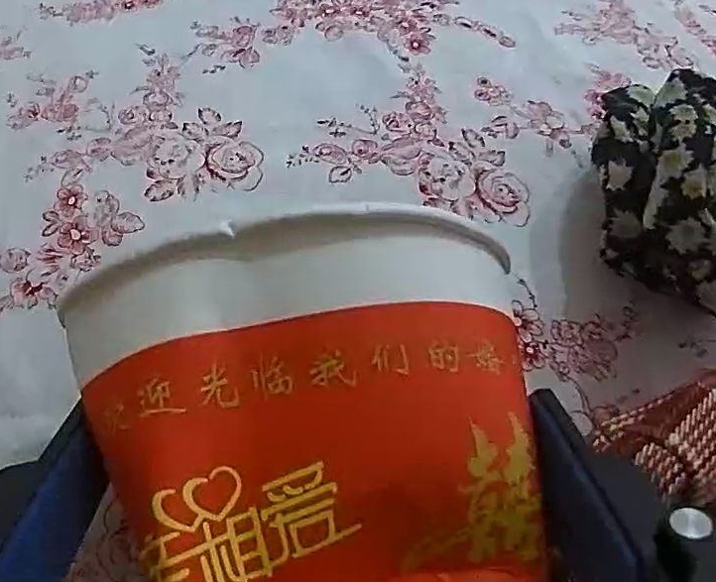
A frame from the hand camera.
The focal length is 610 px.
the surface at 269,457 distance from viewpoint:
90 mm
distance from the surface at 673,34 to the surface at 269,457:
267 mm
the surface at 194,221 camera depth:
159 mm
the surface at 233,165 camera depth:
171 mm
estimated depth of the surface at 673,34:
244 mm
range to the surface at 191,521:
86 mm
the surface at 519,303 ↔ the surface at 194,221 distance:
88 mm
nearer item, the surface at 519,303 vs the surface at 540,142:
The surface at 519,303
